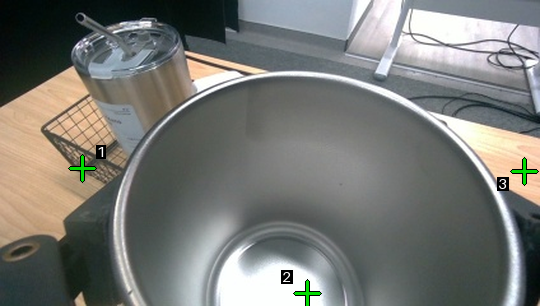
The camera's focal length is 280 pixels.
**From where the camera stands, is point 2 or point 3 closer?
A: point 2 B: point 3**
A

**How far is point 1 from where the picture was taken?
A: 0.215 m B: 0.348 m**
B

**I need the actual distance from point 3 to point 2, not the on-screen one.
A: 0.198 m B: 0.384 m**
B

